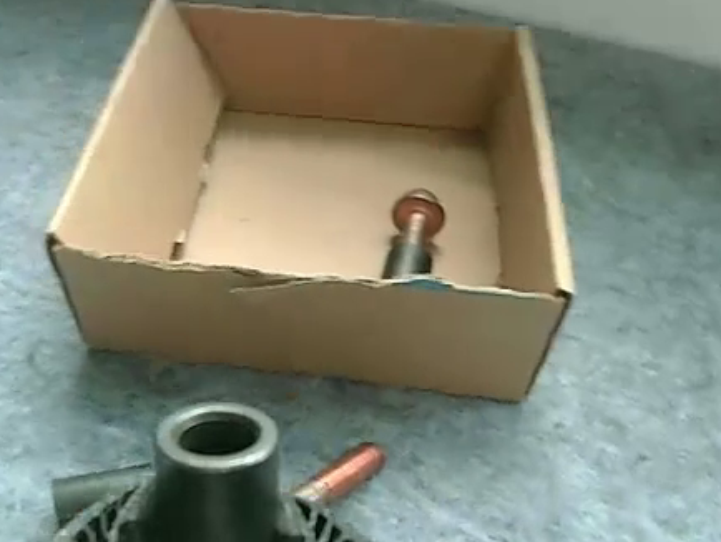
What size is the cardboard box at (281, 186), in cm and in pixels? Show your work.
True size ≈ 15.4 cm
Edges: (81, 162), (564, 221)
Apparent size = sqrt((564 - 81)^2 + (221 - 162)^2) = 487 px
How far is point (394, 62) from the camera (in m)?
0.322
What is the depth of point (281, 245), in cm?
29.6
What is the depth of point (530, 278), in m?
0.242
